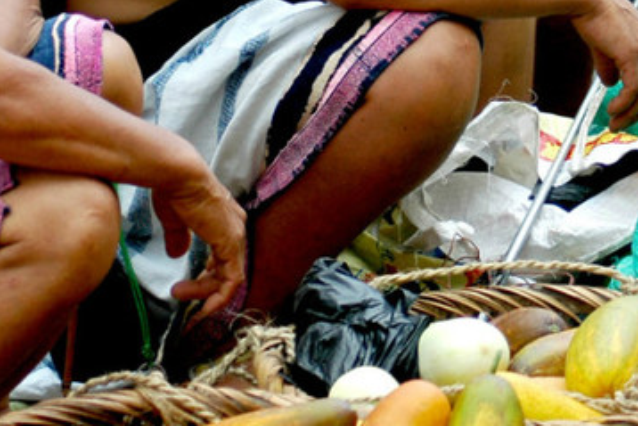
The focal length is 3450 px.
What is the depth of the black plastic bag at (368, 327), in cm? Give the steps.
Edge pixels: (289, 318), (431, 319)
Actual size: about 19.4 cm
Apparent size = sqrt((431 - 289)^2 + (319 - 318)^2) = 142 px
Depth = focal length * actual size / apparent size = 3450 * 19.4 / 142 = 471.3 cm
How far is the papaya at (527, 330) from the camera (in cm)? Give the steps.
Edge pixels: (508, 345), (567, 319)
Actual size: about 8.6 cm
Apparent size = sqrt((567 - 508)^2 + (345 - 319)^2) = 64 px
Depth = focal length * actual size / apparent size = 3450 * 8.6 / 64 = 463.6 cm
